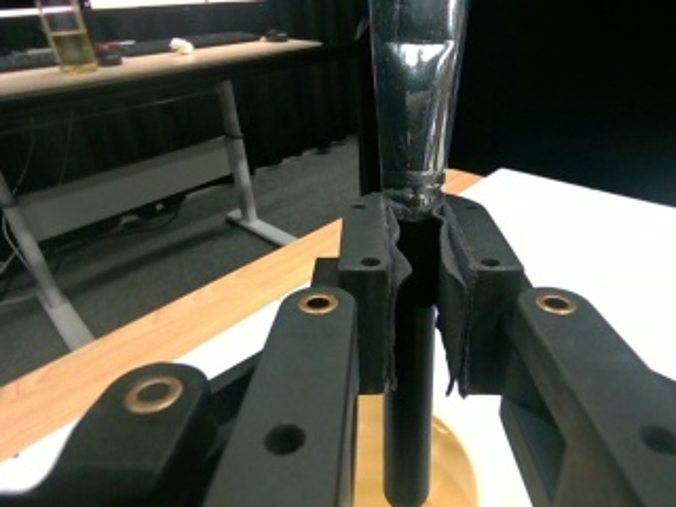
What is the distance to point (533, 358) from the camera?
2.63 inches

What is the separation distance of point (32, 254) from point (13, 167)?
26.6cm

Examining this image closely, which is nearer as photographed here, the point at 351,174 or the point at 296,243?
the point at 296,243

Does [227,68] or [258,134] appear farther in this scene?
[258,134]

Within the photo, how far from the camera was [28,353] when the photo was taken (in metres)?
1.457

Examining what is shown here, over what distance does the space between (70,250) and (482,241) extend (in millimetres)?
2214

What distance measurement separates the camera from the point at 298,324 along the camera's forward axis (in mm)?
71

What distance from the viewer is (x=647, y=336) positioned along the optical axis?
12.92 inches

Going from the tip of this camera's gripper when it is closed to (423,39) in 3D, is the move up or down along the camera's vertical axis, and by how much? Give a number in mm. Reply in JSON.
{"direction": "up", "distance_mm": 40}

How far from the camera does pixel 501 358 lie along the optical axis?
8.1 cm

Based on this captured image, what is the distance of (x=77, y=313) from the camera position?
1.581m

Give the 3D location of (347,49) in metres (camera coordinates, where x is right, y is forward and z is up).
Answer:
(0.032, 1.410, 0.627)

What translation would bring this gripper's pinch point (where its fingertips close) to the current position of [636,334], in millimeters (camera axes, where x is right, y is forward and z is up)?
(210, 222, -61)

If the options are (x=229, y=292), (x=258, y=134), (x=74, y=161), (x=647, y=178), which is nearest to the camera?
(x=229, y=292)

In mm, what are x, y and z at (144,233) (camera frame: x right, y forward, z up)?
(-839, 2089, 88)

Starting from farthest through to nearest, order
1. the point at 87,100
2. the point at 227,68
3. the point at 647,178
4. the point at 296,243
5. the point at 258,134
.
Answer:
1. the point at 258,134
2. the point at 227,68
3. the point at 87,100
4. the point at 647,178
5. the point at 296,243

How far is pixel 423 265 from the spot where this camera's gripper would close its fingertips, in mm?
9

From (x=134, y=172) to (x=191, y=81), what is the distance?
703mm

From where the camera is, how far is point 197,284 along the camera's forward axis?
170.9cm

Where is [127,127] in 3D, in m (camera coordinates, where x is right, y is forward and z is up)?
(-0.723, 1.656, 0.436)

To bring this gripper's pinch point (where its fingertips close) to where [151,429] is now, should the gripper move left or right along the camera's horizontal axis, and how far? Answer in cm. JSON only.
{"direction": "left", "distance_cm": 4.2}

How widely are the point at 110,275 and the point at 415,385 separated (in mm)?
1902

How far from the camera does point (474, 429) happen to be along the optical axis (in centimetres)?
27.5

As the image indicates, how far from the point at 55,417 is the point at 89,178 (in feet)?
4.814

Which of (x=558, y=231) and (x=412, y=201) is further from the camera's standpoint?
(x=558, y=231)

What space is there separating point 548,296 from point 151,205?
2259mm

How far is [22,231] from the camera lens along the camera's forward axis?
1.465 m
